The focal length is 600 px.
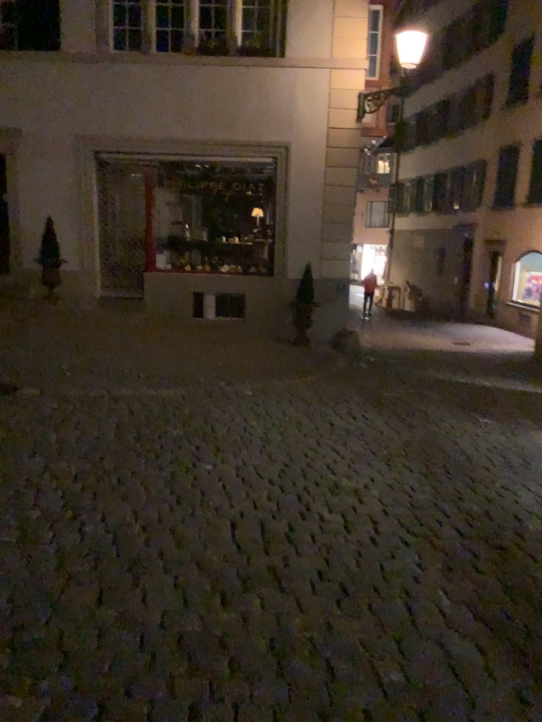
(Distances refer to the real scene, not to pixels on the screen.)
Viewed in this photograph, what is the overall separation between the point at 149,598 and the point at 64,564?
0.45 meters

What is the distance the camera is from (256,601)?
2.46 metres

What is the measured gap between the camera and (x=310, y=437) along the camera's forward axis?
4.87 metres

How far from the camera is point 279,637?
87.4 inches

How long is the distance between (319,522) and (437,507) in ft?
2.72

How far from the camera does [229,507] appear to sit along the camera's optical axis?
11.1ft

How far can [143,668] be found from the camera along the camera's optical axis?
1.98 m

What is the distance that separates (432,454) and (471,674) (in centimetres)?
265

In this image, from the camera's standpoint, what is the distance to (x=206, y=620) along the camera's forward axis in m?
2.28

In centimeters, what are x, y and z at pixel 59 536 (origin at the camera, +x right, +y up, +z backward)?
(-100, -87, -283)

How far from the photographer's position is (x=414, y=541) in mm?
3158

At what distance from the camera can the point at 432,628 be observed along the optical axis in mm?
2389

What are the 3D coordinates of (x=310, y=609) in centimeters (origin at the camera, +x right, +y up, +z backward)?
(17, -104, -244)

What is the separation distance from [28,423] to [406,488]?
2.80 m

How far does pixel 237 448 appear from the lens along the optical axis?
4.43 m

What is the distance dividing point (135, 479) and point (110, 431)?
98 centimetres

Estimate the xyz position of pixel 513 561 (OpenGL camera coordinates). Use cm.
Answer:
(124, -106, -304)
